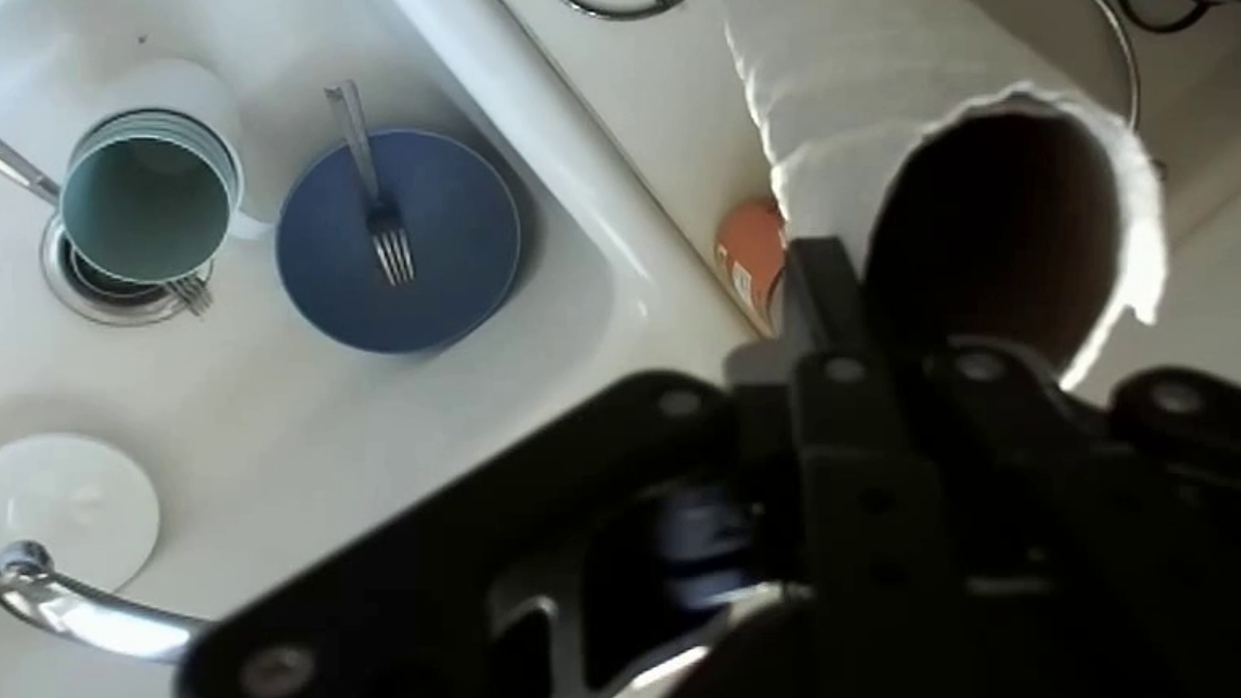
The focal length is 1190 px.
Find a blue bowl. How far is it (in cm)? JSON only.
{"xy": [390, 319], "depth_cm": 85.9}
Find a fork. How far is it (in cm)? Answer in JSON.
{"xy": [383, 214], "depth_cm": 85.1}
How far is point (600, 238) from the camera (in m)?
0.747
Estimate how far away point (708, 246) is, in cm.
77.7
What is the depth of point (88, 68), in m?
0.807
